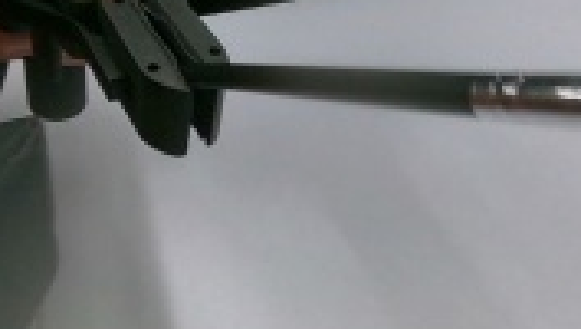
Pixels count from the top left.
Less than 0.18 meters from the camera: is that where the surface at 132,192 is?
No
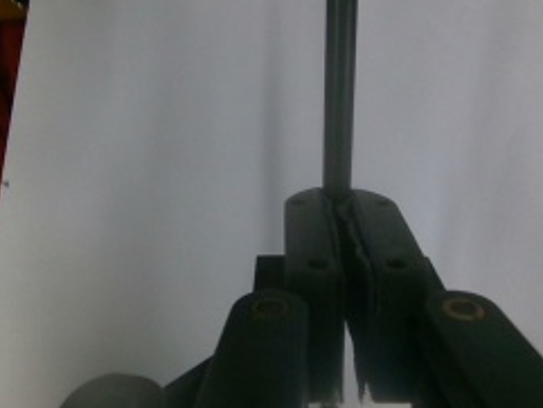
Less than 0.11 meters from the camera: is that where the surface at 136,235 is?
No
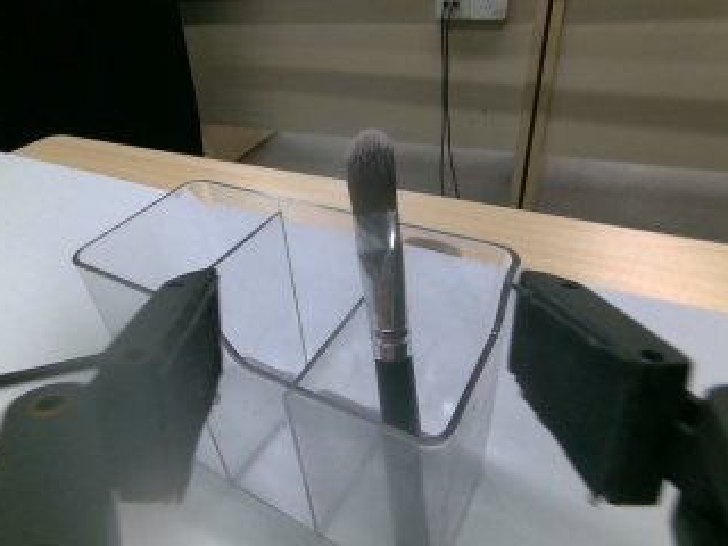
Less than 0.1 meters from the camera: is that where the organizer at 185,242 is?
No
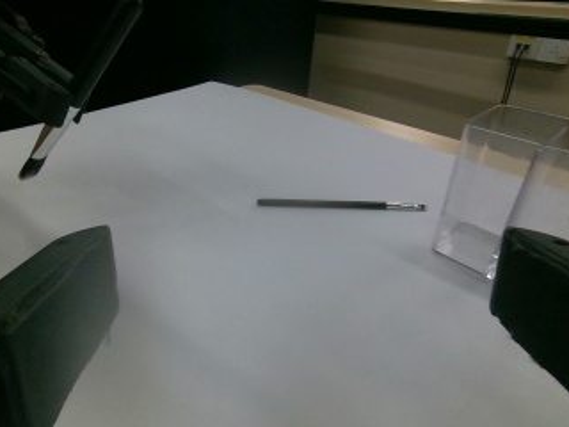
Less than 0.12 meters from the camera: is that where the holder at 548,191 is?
No
